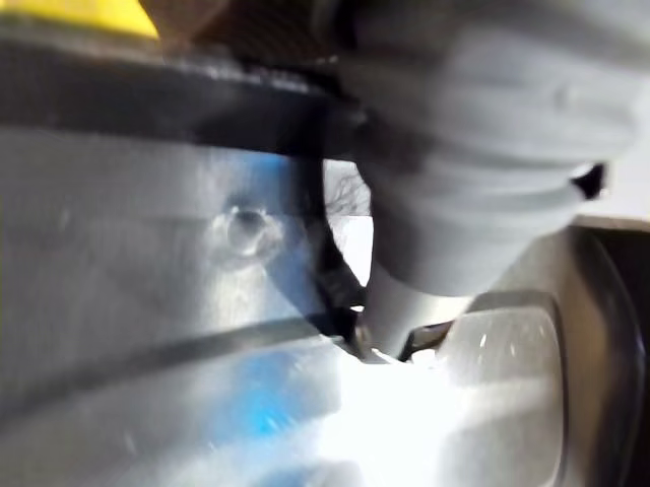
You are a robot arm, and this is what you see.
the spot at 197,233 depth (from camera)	104 millimetres
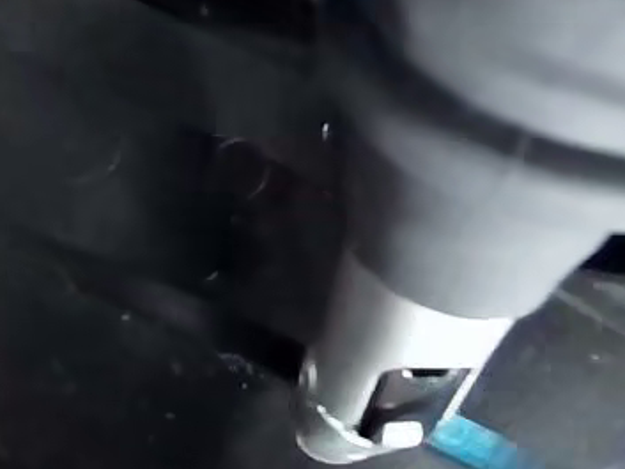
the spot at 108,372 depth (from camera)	164 millimetres
